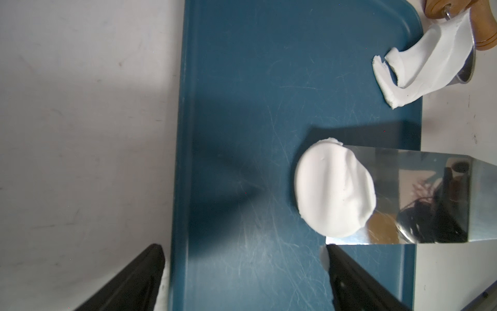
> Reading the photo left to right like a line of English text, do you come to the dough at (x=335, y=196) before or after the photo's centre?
after
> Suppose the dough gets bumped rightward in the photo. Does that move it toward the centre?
no
